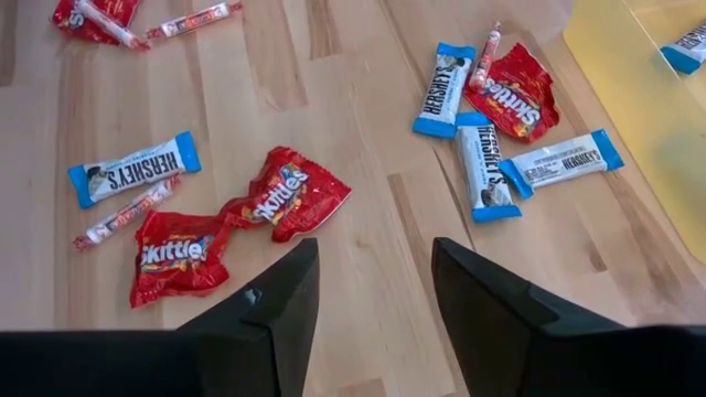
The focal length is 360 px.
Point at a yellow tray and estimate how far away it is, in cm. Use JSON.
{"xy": [619, 31], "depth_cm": 26.8}
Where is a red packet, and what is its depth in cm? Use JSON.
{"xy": [513, 99], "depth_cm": 29.7}
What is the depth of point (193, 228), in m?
0.256
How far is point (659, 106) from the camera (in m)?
0.252
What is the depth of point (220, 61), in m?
0.325
